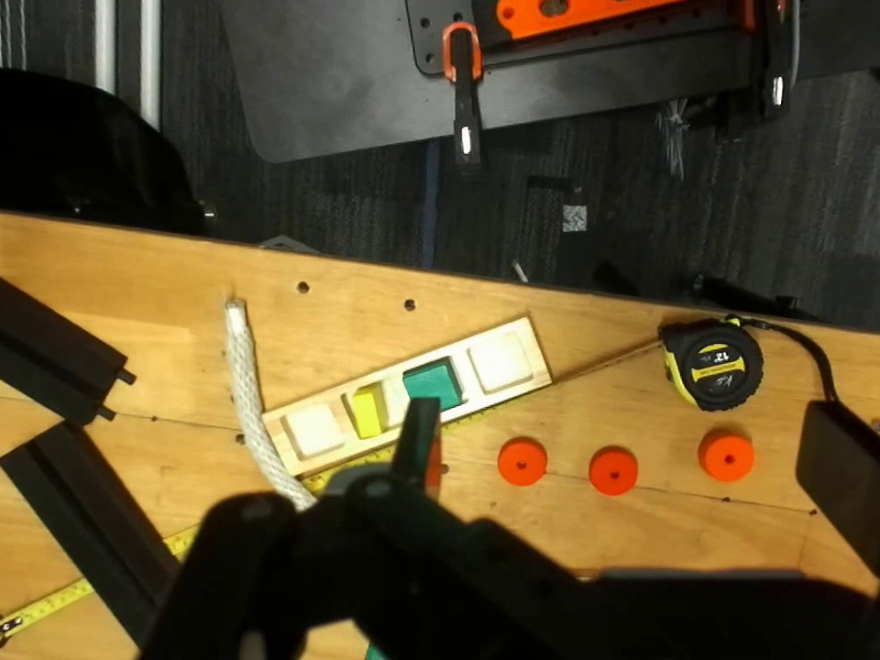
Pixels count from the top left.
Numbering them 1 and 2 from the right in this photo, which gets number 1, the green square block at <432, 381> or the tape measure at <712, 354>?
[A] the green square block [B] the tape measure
[B]
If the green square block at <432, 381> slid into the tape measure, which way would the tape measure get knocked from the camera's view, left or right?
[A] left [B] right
[B]
